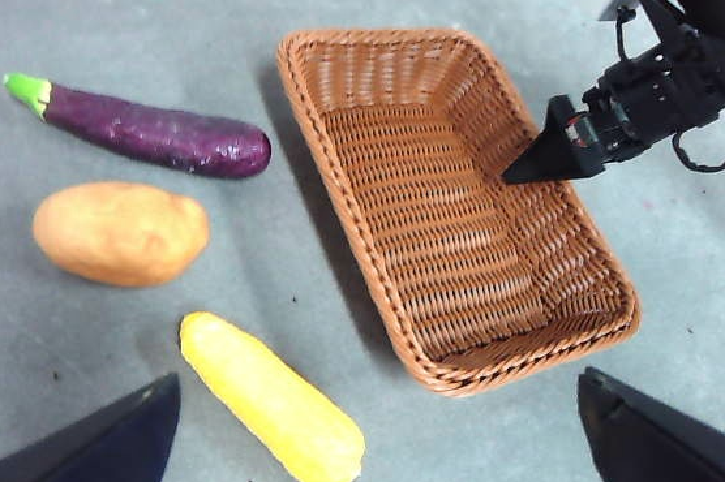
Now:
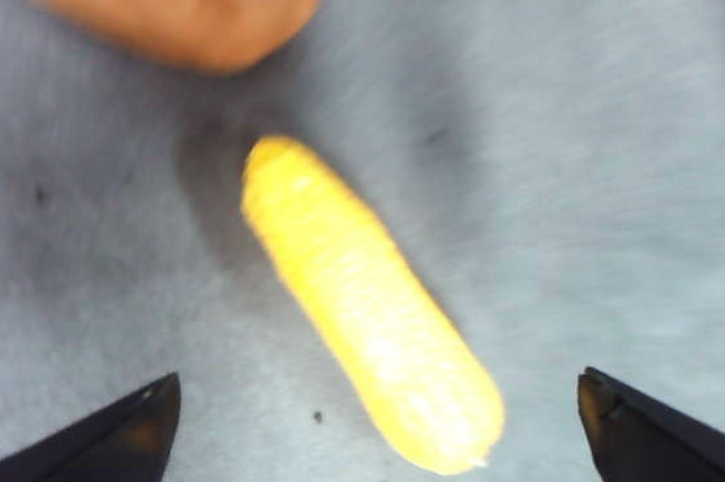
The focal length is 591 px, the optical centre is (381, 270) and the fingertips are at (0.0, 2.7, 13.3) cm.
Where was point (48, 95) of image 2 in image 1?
[58, 318]
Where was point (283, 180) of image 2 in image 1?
[203, 326]
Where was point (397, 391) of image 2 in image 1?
[293, 429]
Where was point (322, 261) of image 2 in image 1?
[233, 366]
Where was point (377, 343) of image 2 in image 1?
[274, 405]
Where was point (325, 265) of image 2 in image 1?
[235, 367]
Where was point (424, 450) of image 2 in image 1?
[317, 466]
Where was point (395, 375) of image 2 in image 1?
[290, 420]
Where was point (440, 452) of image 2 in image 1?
[330, 466]
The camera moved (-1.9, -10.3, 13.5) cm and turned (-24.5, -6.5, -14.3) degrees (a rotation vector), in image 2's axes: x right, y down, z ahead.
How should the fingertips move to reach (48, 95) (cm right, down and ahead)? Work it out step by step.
Match in image 1: (58, 318)
Lens distortion: small
With the camera's turn undone = (58, 318) rotated by (24.5, 6.5, 14.3) degrees = (147, -15)
Disparity in y = -15 - 95 = -110 px
Pixels from centre = -15 - 270 = -285 px
Depth = (focal length × move down - pixels from centre × move ahead) / disparity = (591 × (-10.3) - (-285) × 13.5) / (-110) = (-6087.3 - (-3847.5)) / (-110) = -2239.8 / (-110) = 20.4 cm
Right of the camera = (x - centre x) × depth / focal length = (48 - 381) × 20.4 / 591 = -11.5 cm
Down from the camera = (y - centre y) × depth / focal length = (95 - 270) × 20.4 / 591 = -6.0 cm
Offset = (right, down, depth) - fingertips = (-11.5, -6.0, 20.4) - (0.0, 2.7, 13.3) = (-11.5, -8.7, 7.1) cm
Between the fingers? no
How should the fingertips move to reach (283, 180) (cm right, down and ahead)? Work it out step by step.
Match in image 1: (203, 326)
Lens distortion: small
With the camera's turn undone = (203, 326) rotated by (24.5, 6.5, 14.3) degrees = (289, 29)
Disparity in y = 29 - 180 = -151 px
Pixels from centre = 29 - 270 = -241 px
Depth = (focal length × move down - pixels from centre × move ahead) / disparity = (591 × (-10.3) - (-241) × 13.5) / (-151) = (-6087.3 - (-3253.5)) / (-151) = -2833.8 / (-151) = 18.8 cm
Right of the camera = (x - centre x) × depth / focal length = (283 - 381) × 18.8 / 591 = -3.1 cm
Down from the camera = (y - centre y) × depth / focal length = (180 - 270) × 18.8 / 591 = -2.9 cm
Offset = (right, down, depth) - fingertips = (-3.1, -2.9, 18.8) - (0.0, 2.7, 13.3) = (-3.1, -5.6, 5.5) cm
Between the fingers? no
